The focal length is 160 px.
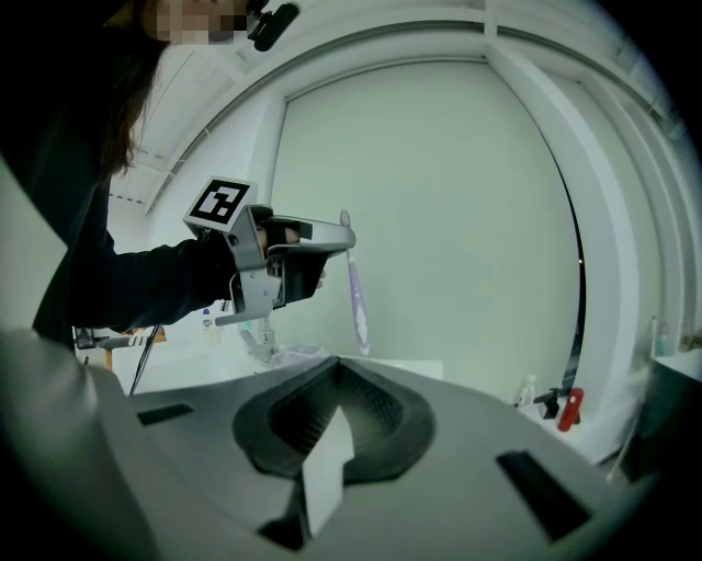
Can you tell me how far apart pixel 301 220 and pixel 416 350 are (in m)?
0.623

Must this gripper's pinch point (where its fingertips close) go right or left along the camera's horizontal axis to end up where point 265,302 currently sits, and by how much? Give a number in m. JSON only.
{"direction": "left", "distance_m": 0.073}

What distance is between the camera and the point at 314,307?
2.345ft

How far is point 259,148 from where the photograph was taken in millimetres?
729

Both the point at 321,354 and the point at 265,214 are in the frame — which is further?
the point at 321,354

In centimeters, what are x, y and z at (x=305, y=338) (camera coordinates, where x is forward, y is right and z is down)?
(72.1, -18.9, 26.7)

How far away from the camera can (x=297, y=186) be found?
2.529ft

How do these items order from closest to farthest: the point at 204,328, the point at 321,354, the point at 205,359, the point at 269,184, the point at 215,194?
the point at 215,194 < the point at 321,354 < the point at 205,359 < the point at 204,328 < the point at 269,184

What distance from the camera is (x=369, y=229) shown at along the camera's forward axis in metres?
0.649

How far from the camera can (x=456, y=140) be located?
525mm

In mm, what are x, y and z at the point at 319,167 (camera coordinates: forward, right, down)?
(735, -136, -568)

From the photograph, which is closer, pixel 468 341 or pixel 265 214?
pixel 265 214

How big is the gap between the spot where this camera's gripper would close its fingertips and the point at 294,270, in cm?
13.2

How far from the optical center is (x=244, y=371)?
454 mm

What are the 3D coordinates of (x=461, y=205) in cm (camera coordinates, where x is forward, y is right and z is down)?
(53.5, 44.2, -28.7)

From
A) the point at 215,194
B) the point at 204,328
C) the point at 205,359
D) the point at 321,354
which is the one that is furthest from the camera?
the point at 204,328

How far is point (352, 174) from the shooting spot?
677 millimetres

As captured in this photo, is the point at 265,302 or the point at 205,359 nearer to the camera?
the point at 265,302

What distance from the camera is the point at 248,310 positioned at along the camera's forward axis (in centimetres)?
14.7

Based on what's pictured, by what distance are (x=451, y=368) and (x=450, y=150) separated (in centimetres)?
91.0

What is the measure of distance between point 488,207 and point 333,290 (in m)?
0.714

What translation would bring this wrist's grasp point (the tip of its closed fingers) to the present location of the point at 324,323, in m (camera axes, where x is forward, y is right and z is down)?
(0.591, -0.091, 0.138)

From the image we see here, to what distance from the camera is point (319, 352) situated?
0.409m

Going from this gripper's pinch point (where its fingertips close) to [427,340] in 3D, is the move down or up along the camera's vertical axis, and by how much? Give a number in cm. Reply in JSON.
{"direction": "down", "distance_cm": 17.8}

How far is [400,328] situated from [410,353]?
111mm

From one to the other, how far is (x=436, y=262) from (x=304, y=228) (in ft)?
1.802

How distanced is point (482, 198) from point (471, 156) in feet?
0.692
